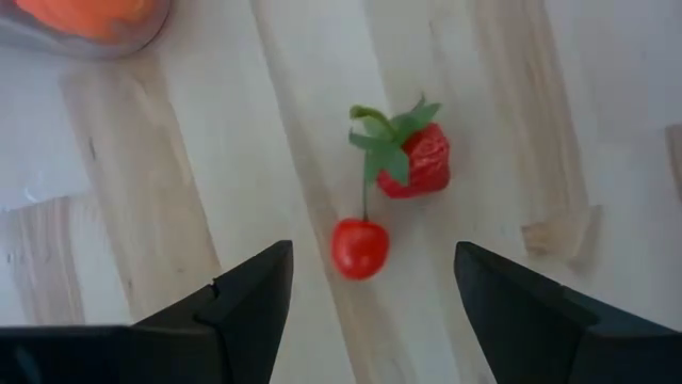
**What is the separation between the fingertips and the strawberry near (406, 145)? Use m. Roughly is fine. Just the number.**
0.04

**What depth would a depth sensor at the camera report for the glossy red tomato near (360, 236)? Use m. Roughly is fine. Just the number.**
0.13

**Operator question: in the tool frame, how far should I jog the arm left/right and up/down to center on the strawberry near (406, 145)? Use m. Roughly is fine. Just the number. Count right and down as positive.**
[0.01, -0.03]

